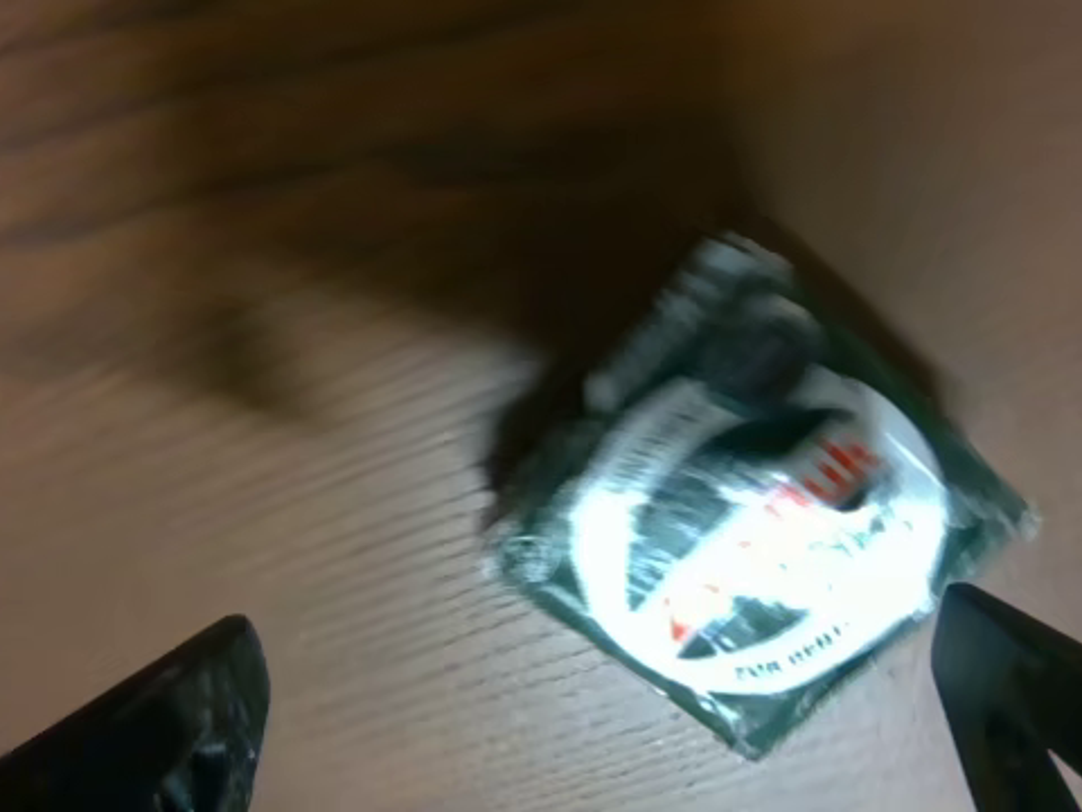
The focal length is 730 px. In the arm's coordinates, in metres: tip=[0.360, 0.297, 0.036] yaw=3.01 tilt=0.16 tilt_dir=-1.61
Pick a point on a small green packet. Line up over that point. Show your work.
Small green packet: at (751, 515)
Going straight down, the gripper lands at: (583, 589)
Gap right in the image ≈ 0.025 m
Gap up in the image ≈ 0.013 m
Image right, in the arm's axes = (cos(yaw), sin(yaw)) = (cos(3.01), sin(3.01)) = (-0.991, 0.131)
Image up, in the arm's axes = (-sin(yaw), cos(yaw)) = (-0.131, -0.991)
Move = gap right × image right + gap up × image up = 0.025 × (-0.991, 0.131) + 0.013 × (-0.131, -0.991) = (-0.026, -0.010) m
New position = tip + move = (0.360, 0.297) + (-0.026, -0.010) = (0.334, 0.287) m
Length of the move = √((-0.026)² + (-0.010)²) = 0.028 m
Already lined up (within 0.02 m)? 0.028 ≥ 0.02, so no
